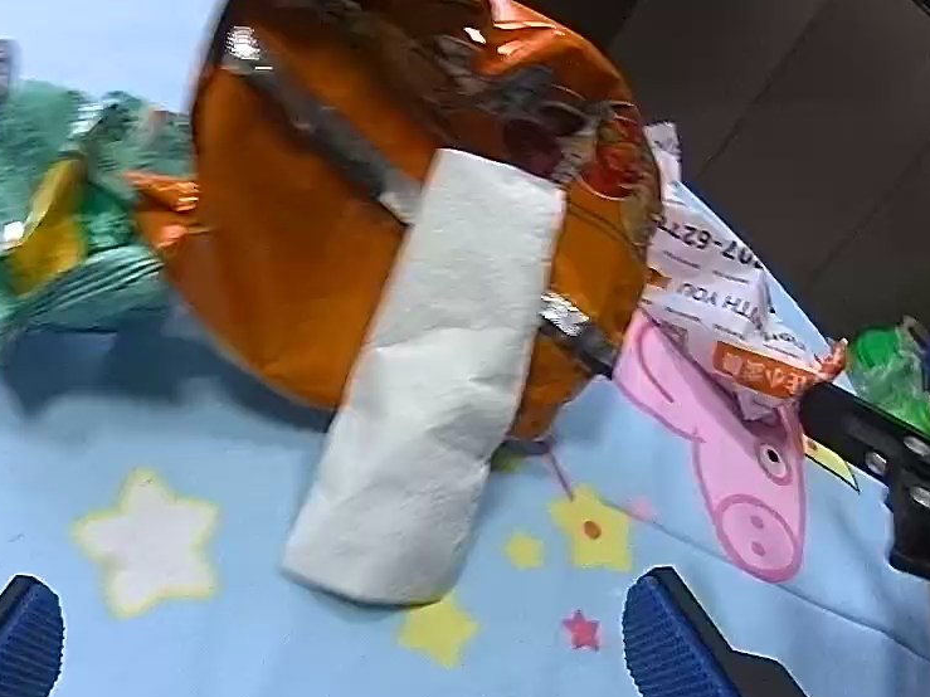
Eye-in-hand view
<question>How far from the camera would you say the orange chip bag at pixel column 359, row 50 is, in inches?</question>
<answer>~7 inches</answer>
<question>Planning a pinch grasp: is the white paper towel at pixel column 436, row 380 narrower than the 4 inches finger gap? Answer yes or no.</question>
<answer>yes</answer>
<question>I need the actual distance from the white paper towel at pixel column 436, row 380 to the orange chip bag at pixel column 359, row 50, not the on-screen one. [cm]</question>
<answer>~9 centimetres</answer>
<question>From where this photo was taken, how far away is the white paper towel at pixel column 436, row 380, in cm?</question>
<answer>~19 centimetres</answer>
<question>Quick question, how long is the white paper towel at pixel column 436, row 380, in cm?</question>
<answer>~12 centimetres</answer>
